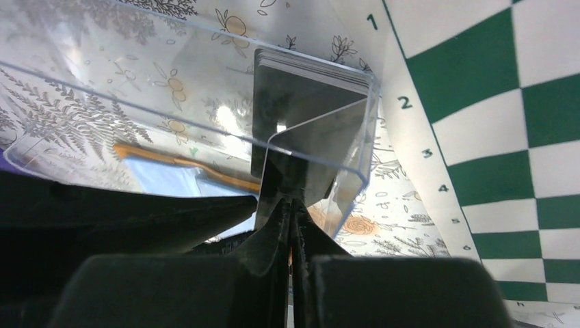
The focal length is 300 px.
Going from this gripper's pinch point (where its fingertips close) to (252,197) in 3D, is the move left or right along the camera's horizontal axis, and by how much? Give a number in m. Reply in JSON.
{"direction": "left", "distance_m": 0.019}

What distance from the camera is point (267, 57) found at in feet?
0.475

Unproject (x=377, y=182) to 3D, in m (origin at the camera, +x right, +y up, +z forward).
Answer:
(0.056, -0.010, 0.194)

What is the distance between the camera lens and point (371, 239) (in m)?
0.251

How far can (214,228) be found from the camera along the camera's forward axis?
0.134 metres

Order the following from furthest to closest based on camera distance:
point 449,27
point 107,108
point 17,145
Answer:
1. point 17,145
2. point 107,108
3. point 449,27

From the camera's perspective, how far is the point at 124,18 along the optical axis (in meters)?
0.153

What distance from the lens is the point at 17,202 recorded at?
0.255ft

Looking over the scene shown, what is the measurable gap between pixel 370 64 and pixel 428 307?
0.122m

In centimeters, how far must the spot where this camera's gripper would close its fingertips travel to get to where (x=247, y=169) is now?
8.3

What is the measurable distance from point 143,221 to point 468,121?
0.147m

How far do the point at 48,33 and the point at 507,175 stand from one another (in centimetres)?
27.6

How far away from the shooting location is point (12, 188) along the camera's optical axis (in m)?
0.079

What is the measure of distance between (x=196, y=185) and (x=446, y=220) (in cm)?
19.2

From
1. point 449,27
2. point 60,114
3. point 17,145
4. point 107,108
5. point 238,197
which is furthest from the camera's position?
point 17,145

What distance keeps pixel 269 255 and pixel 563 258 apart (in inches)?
8.84

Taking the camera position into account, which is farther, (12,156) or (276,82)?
(12,156)

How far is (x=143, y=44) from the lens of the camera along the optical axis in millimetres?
161

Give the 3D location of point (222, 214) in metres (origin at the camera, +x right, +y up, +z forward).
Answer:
(-0.031, -0.021, 0.131)

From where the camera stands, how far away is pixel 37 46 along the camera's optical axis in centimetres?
18.6

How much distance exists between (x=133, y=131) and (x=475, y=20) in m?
0.228

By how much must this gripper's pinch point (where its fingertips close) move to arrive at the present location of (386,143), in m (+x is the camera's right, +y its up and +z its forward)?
(0.053, 0.032, 0.018)

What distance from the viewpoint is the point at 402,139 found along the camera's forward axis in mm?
160

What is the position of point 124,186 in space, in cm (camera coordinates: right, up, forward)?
(-17.7, -2.0, 30.9)

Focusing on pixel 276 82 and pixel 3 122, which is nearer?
pixel 276 82

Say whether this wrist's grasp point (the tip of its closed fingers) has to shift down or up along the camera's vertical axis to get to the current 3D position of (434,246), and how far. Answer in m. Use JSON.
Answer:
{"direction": "down", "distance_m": 0.044}

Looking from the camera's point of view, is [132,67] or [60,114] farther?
[60,114]
